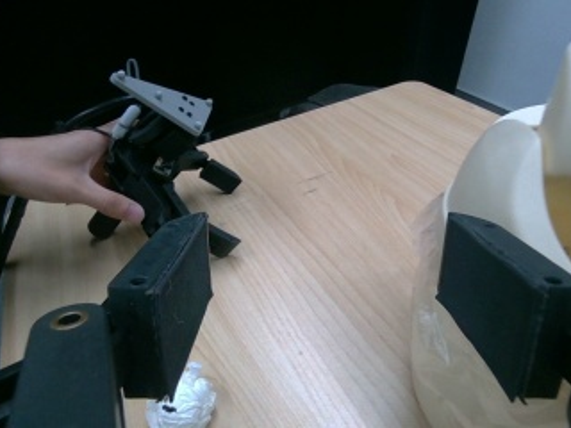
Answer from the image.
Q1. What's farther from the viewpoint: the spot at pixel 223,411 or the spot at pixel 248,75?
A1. The spot at pixel 248,75.

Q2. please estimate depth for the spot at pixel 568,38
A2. 127.8 cm.

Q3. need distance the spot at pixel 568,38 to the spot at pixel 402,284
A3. 145.0 cm.

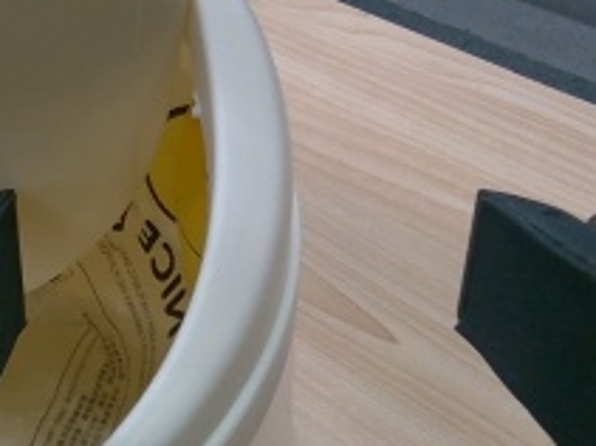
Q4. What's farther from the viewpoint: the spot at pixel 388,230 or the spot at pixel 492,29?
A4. The spot at pixel 492,29.

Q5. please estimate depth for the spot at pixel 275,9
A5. 37.5 cm.

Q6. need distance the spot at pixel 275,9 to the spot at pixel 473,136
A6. 14.3 cm.

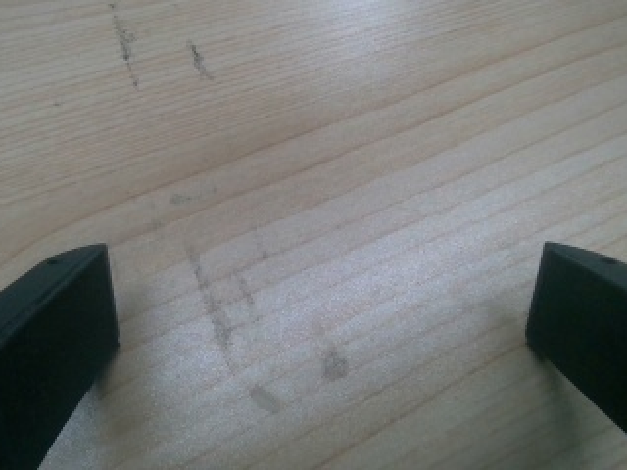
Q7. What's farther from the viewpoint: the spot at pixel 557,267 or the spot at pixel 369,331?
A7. The spot at pixel 369,331.

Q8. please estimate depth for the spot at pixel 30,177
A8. 11.3 cm.

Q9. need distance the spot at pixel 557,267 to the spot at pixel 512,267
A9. 3.8 cm.

